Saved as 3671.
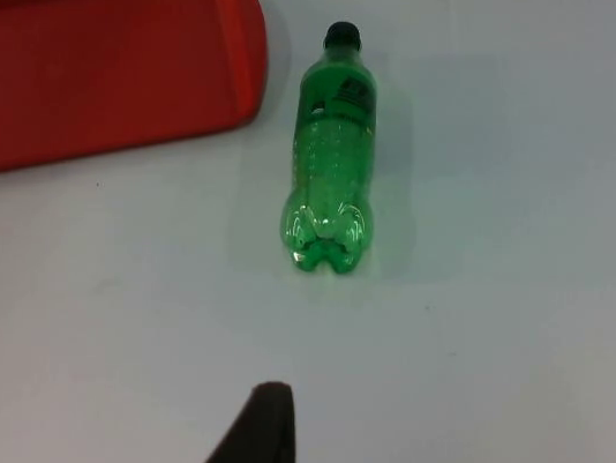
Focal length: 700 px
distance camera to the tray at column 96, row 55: 66.5 centimetres.
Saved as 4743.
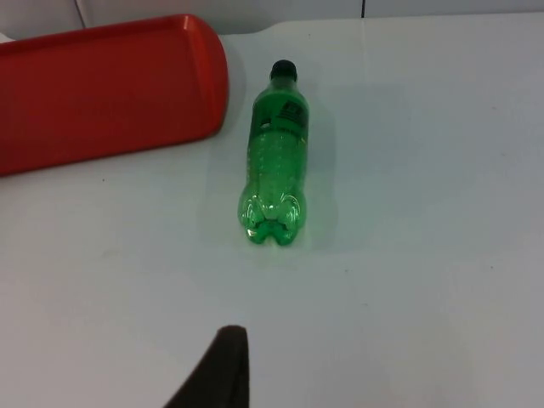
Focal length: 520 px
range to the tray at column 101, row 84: 65.9 centimetres.
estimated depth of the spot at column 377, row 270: 46.2 centimetres.
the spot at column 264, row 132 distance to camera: 50.1 centimetres.
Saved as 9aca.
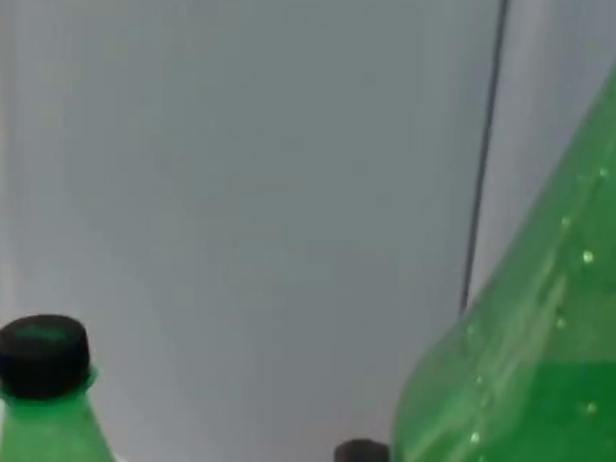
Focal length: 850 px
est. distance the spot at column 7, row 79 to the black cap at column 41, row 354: 34.3 centimetres.
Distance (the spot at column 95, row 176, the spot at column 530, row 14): 29.3 centimetres.
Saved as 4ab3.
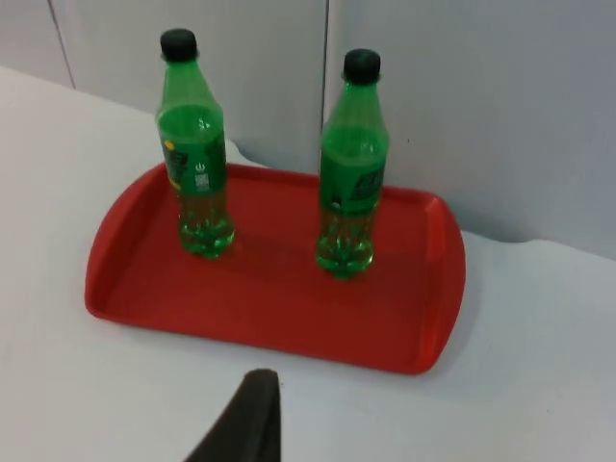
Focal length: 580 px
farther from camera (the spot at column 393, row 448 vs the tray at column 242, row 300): The tray at column 242, row 300.
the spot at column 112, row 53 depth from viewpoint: 79.9 centimetres.
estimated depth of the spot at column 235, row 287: 61.9 centimetres.
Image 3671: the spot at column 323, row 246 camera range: 45.9 centimetres.
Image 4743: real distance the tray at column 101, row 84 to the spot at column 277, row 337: 41.6 centimetres.
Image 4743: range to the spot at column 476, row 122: 58.0 centimetres.
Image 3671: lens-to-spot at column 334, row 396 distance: 42.5 centimetres.
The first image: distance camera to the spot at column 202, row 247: 50.9 centimetres.
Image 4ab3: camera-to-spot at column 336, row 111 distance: 51.8 centimetres.
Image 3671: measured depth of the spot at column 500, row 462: 39.2 centimetres.
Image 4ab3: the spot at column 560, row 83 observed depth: 55.7 centimetres.
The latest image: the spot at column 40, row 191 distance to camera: 72.2 centimetres.
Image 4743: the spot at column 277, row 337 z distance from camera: 42.6 centimetres.
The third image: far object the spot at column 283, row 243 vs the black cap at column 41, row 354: The spot at column 283, row 243.
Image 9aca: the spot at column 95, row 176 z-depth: 52.7 centimetres.
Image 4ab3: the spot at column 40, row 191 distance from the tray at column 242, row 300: 30.7 centimetres.
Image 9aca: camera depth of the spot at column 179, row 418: 53.8 centimetres.
